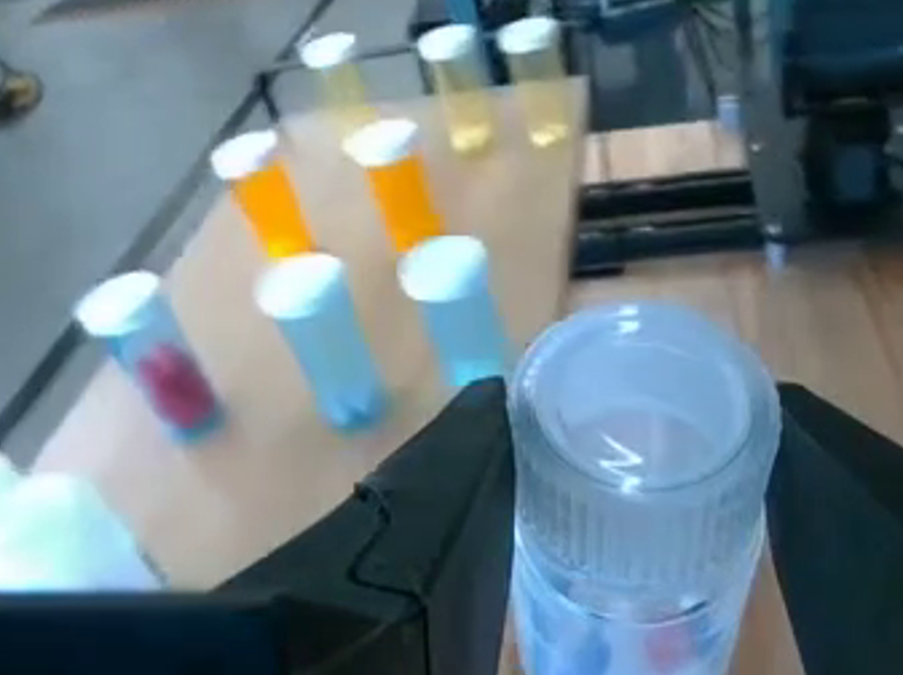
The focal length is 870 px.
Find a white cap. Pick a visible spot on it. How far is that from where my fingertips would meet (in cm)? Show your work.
Where the fingertips would meet: at (654, 427), depth ≈ 11.0 cm
White cap: at (440, 271), depth ≈ 27.1 cm
Forward = object depth - fingertip depth = 27.1 - 11.0 = 16.1 cm
Right of the fingertips ≈ -5.2 cm
Down from the fingertips ≈ -2.0 cm
Total distance = √(forward² + right² + down²) = √(16.1² + (-5.2)² + (-2.0)²) = 17.0 cm
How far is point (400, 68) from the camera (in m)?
3.038
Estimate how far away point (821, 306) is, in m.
0.531
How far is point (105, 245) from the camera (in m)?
2.444
